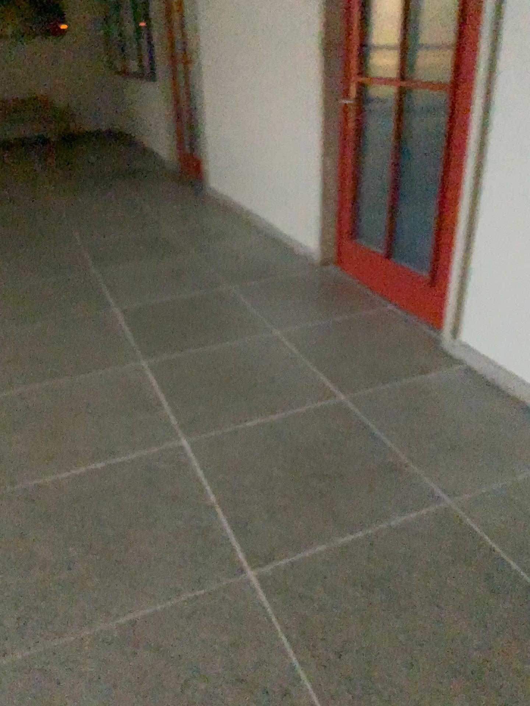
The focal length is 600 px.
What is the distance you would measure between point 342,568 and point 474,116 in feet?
5.95

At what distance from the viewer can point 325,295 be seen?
136 inches

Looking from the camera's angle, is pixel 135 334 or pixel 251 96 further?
pixel 251 96

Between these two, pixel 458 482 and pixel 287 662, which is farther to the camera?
pixel 458 482

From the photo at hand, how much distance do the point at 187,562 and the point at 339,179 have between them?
2528 mm

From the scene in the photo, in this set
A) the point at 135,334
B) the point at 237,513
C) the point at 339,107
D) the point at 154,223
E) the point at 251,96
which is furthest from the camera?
the point at 154,223

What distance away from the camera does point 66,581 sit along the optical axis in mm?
1675

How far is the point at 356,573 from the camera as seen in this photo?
65.9 inches

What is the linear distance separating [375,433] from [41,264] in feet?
9.16

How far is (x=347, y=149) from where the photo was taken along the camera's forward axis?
3.45 metres

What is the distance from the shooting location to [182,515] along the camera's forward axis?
1893mm

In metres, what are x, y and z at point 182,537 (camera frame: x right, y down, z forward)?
(-0.25, 0.58, 1.81)

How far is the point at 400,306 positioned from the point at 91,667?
2.33m

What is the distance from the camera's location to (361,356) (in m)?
2.78

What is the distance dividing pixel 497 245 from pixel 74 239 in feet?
10.4

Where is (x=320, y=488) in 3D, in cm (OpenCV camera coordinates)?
(19, 48, 199)

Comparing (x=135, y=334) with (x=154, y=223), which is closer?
(x=135, y=334)

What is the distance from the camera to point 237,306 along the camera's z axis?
334 centimetres

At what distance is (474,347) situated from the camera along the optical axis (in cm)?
265

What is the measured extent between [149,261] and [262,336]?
1375 mm

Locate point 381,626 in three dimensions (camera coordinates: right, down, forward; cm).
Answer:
(30, 72, 152)

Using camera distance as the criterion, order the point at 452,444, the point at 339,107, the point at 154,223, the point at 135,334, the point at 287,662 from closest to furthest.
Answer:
1. the point at 287,662
2. the point at 452,444
3. the point at 135,334
4. the point at 339,107
5. the point at 154,223

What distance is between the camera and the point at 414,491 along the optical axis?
6.41 feet
